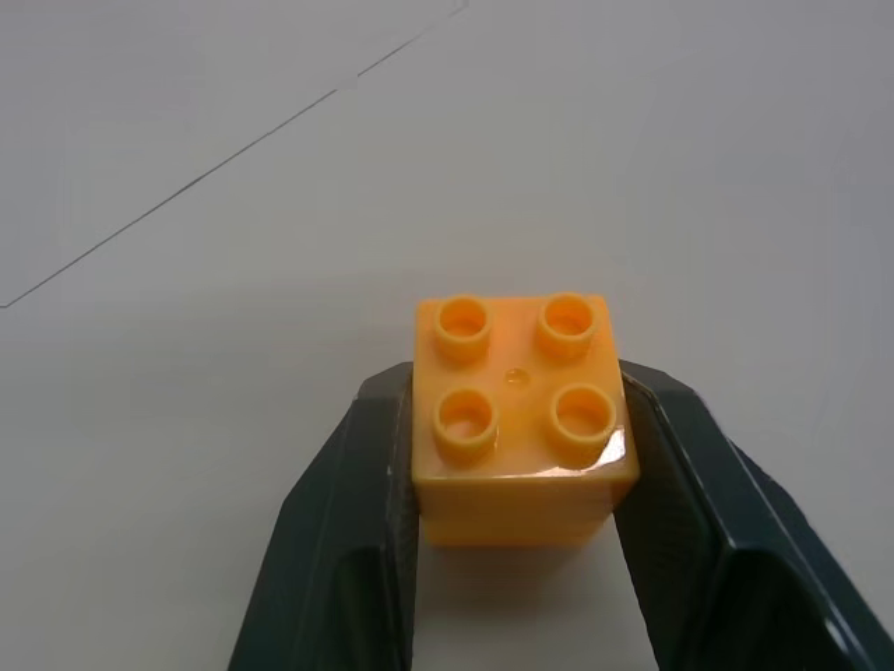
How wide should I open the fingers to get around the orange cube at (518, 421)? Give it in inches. 1.2 in
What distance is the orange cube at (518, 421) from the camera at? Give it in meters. 0.078 m
